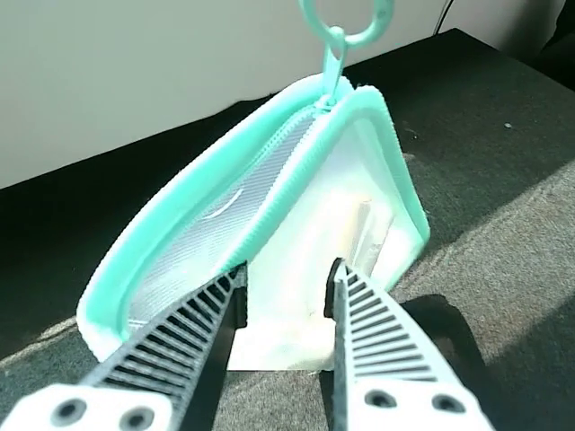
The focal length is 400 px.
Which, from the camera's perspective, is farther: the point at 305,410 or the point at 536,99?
the point at 536,99

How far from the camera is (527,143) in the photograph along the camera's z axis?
472 millimetres

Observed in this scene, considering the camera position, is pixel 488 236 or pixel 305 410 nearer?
pixel 305 410

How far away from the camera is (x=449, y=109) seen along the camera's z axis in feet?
1.678

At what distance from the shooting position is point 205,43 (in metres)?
0.421

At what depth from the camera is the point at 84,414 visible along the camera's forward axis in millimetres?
70

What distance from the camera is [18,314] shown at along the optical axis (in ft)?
1.049

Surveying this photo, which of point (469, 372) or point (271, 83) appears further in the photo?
point (271, 83)

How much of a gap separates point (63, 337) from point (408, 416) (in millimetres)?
311

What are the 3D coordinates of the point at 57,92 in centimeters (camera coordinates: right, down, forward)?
(-20.3, -10.9, 35.9)

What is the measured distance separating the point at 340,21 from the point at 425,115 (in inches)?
6.53

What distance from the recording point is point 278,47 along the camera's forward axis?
488 mm

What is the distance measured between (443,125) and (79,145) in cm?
40.4

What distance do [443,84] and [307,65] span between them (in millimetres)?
185

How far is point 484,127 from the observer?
489 mm

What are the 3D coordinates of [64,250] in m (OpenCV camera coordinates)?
(-0.197, 0.030, 0.359)

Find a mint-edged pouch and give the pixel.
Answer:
(296, 233)

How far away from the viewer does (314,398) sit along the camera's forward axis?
287 millimetres
